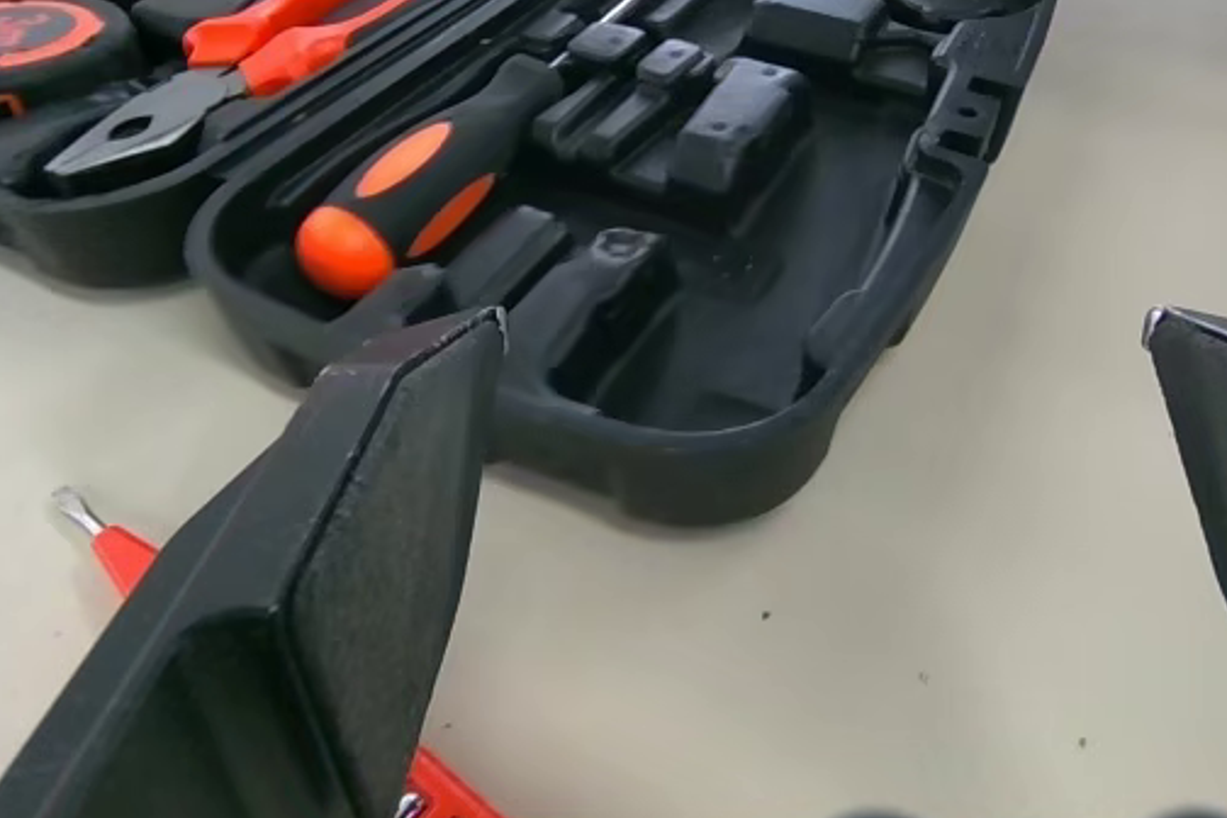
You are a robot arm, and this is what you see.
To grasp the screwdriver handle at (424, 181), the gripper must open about 2.3 centimetres.
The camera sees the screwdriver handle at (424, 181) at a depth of 21.3 centimetres.
